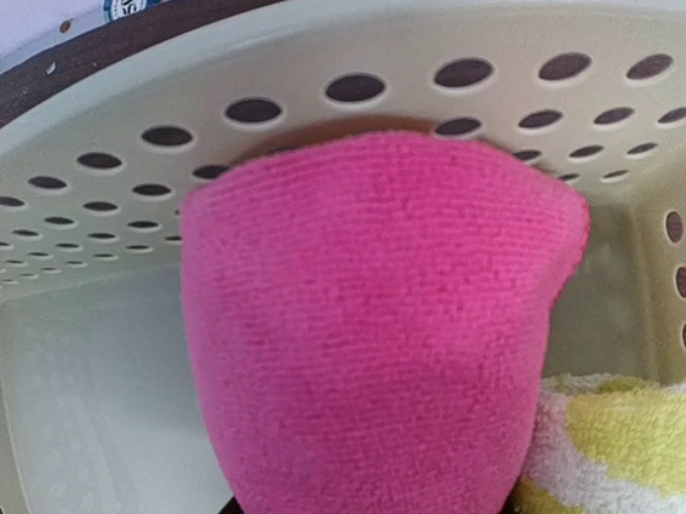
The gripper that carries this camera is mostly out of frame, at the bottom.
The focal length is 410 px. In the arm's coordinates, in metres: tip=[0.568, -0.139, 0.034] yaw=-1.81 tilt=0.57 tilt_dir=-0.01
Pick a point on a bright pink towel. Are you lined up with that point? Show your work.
Bright pink towel: pixel (375, 278)
Going straight down, the gripper lands at: (376, 465)
Offset right in the image ≈ 0.007 m
Offset up in the image ≈ 0.047 m
Image right, in the arm's axes = (cos(yaw), sin(yaw)) = (cos(-1.81), sin(-1.81)) = (-0.237, -0.972)
Image up, in the arm's axes = (-sin(yaw), cos(yaw)) = (0.972, -0.237)
Move = offset right · image right + offset up · image up = 0.007 · (-0.237, -0.972) + 0.047 · (0.972, -0.237) = (0.044, -0.018) m
Target = tip + move = (0.568, -0.139) + (0.044, -0.018) = (0.612, -0.157) m
Distance to move = √(0.044² + (-0.018)²) = 0.048 m
Lined up (within 0.02 m)? 0.048 ≥ 0.02, so no
